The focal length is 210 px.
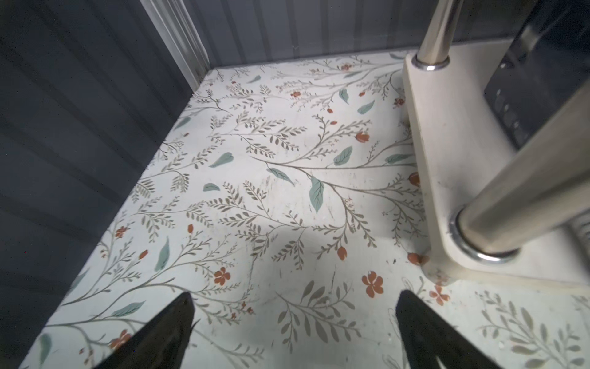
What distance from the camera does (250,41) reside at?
0.398m

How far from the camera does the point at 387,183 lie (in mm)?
205

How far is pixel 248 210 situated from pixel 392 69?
0.909 ft

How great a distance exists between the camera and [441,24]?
0.156 metres

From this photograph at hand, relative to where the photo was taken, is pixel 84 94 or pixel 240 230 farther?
pixel 84 94

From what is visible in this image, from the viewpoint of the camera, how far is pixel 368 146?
0.765 feet

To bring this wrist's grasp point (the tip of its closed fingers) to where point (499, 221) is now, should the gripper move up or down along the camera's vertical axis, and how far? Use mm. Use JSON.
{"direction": "up", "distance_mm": 36}

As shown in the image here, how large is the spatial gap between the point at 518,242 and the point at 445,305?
83 mm

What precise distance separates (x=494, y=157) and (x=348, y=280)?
125 mm

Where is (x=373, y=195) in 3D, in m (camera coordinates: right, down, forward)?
(0.077, 0.010, 0.201)

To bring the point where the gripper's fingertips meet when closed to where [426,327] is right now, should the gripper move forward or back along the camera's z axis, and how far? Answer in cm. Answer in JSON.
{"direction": "back", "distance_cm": 2.1}

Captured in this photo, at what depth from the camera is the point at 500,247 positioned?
0.092m

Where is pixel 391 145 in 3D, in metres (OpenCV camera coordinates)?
(0.107, -0.040, 0.228)

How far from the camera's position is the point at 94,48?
270 millimetres

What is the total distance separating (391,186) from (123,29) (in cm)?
42.1

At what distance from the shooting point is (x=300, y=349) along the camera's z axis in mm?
146

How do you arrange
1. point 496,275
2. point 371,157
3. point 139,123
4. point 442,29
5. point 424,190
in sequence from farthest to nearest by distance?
1. point 139,123
2. point 371,157
3. point 442,29
4. point 424,190
5. point 496,275

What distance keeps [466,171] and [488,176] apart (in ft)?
0.035

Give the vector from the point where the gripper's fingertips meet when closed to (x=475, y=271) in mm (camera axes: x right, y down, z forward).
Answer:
(86, -12, 3)

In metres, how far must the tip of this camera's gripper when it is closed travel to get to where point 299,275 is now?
0.081

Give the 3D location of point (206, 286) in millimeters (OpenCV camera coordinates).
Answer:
(-78, 84, 181)

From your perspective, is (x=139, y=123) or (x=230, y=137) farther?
(x=139, y=123)

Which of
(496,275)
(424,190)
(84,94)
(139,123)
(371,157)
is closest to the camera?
(496,275)

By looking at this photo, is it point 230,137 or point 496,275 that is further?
point 230,137

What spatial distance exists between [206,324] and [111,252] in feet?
0.452

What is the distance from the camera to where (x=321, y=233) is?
0.189m

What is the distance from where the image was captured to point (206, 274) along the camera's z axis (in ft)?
0.614
